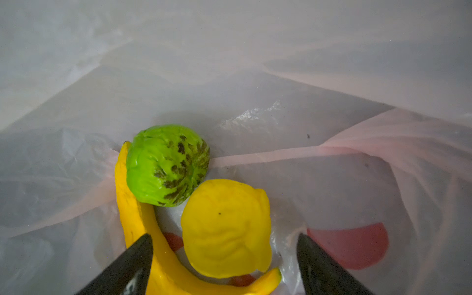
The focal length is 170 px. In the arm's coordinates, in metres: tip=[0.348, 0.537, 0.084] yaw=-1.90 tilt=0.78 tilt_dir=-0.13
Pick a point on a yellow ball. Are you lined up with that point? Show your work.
Yellow ball: at (227, 230)
Going straight down, the gripper lands at: (231, 233)
Gap right in the picture ≈ -0.003 m
Gap up in the picture ≈ 0.001 m
Picture right, in the arm's axes = (cos(yaw), sin(yaw)) = (cos(-1.90), sin(-1.90)) = (-0.323, -0.946)
Picture up, in the arm's axes = (-sin(yaw), cos(yaw)) = (0.946, -0.323)
Move = gap right × picture right + gap up × picture up = -0.003 × (-0.323, -0.946) + 0.001 × (0.946, -0.323) = (0.002, 0.003) m
Target = tip + move = (0.348, 0.537) + (0.002, 0.003) = (0.350, 0.540) m
Distance to move = √(0.002² + 0.003²) = 0.004 m
Lined up (within 0.02 m)? 0.004 < 0.02, so yes
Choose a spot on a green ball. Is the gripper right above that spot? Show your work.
Green ball: at (166, 166)
Going straight down, the gripper lands at: (231, 233)
Gap right in the picture ≈ -0.047 m
Gap up in the picture ≈ 0.044 m
Picture right, in the arm's axes = (cos(yaw), sin(yaw)) = (cos(-1.90), sin(-1.90)) = (-0.323, -0.946)
Picture up, in the arm's axes = (-sin(yaw), cos(yaw)) = (0.946, -0.323)
Move = gap right × picture right + gap up × picture up = -0.047 × (-0.323, -0.946) + 0.044 × (0.946, -0.323) = (0.057, 0.030) m
Target = tip + move = (0.348, 0.537) + (0.057, 0.030) = (0.405, 0.567) m
Distance to move = √(0.057² + 0.030²) = 0.064 m
Lined up (within 0.02 m)? 0.064 ≥ 0.02, so no
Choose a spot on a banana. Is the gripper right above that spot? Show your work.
Banana: at (133, 209)
Going straight down, the gripper lands at: (231, 233)
Gap right in the picture ≈ -0.095 m
Gap up in the picture ≈ 0.014 m
Picture right, in the arm's axes = (cos(yaw), sin(yaw)) = (cos(-1.90), sin(-1.90)) = (-0.323, -0.946)
Picture up, in the arm's axes = (-sin(yaw), cos(yaw)) = (0.946, -0.323)
Move = gap right × picture right + gap up × picture up = -0.095 × (-0.323, -0.946) + 0.014 × (0.946, -0.323) = (0.044, 0.085) m
Target = tip + move = (0.348, 0.537) + (0.044, 0.085) = (0.392, 0.622) m
Distance to move = √(0.044² + 0.085²) = 0.096 m
Lined up (within 0.02 m)? 0.096 ≥ 0.02, so no
